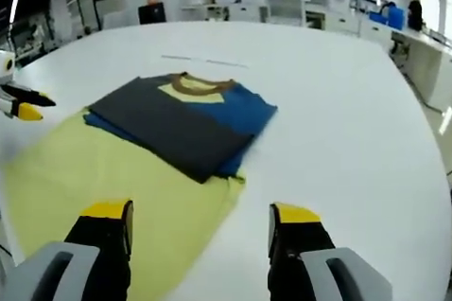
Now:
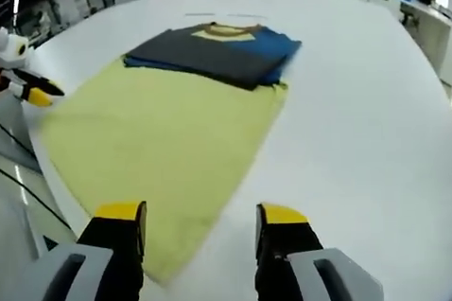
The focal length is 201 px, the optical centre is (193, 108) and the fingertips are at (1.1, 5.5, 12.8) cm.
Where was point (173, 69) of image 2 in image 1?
[127, 139]
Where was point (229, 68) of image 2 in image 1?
[184, 147]
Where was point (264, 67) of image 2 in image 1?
[223, 150]
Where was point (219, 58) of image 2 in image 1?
[177, 130]
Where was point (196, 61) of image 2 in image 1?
[151, 131]
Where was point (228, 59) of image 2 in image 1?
[186, 132]
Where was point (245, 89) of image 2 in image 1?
[195, 180]
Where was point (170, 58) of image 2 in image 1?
[127, 122]
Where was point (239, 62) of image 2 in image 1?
[197, 140]
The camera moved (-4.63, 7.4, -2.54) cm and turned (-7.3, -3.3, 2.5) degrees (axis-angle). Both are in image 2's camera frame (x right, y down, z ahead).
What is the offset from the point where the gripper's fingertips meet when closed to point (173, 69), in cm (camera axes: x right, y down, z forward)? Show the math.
Match in image 1: (127, 139)
Lens distortion: small
Corrected for the turn = (127, 139) rotated by (7.3, 3.3, -2.5) degrees = (141, 115)
Parallax in y = 115 - 69 = 46 px
Pixels from centre = 115 - 108 = 7 px
Depth = (focal length * move down - pixels from centre * move ahead) / parallax = (201 * 7.4 - 7 * (-2.54)) / 46 = (1487.4 - (-17.78)) / 46 = 1505.18 / 46 = 32.7 cm
Right of the camera: about -3.4 cm
Down from the camera: about -6.5 cm
Offset = (right, down, depth) - fingertips = (-3.4, -6.5, 32.7) - (1.1, 5.5, 12.8) = (-4.5, -12.0, 19.9) cm
If I closed now, would that point be between the fingertips? no
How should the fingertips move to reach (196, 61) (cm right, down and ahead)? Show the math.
Match in image 1: (151, 131)
Lens distortion: small
Corrected for the turn = (151, 131) rotated by (7.3, 3.3, -2.5) degrees = (164, 107)
Parallax in y = 107 - 61 = 46 px
Pixels from centre = 107 - 108 = -1 px
Depth = (focal length * move down - pixels from centre * move ahead) / parallax = (201 * 7.4 - (-1) * (-2.54)) / 46 = (1487.4 - 2.54) / 46 = 1484.86 / 46 = 32.3 cm
Right of the camera: about 0.4 cm
Down from the camera: about -7.9 cm
Offset = (right, down, depth) - fingertips = (0.4, -7.9, 32.3) - (1.1, 5.5, 12.8) = (-0.7, -13.4, 19.5) cm
If I closed now, would that point be between the fingertips? no
